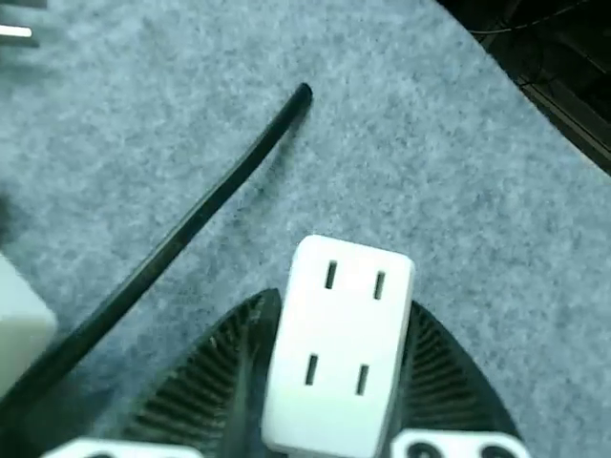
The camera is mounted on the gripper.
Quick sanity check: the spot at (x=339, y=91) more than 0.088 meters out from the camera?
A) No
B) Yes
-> B)
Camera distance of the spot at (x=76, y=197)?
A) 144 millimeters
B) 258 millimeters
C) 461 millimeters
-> A)
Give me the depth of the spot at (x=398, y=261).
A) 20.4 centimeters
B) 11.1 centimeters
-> B)
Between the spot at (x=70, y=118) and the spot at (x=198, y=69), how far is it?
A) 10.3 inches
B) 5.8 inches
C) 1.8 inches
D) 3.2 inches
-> C)
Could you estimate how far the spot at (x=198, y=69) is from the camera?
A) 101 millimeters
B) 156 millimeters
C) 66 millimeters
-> B)
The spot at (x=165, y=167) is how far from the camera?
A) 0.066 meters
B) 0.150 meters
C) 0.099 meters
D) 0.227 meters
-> B)
